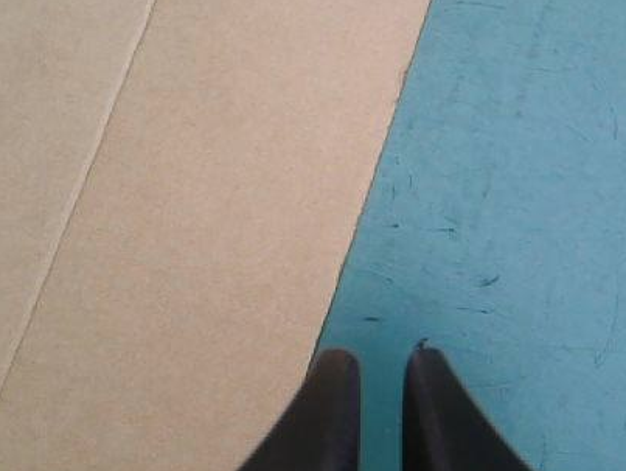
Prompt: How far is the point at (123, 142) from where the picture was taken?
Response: ~282mm

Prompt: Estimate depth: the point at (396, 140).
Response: ~278mm

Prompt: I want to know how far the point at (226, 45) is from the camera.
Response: ~285mm

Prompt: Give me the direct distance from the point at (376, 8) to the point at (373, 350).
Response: ~126mm

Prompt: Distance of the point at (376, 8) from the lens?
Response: ~284mm

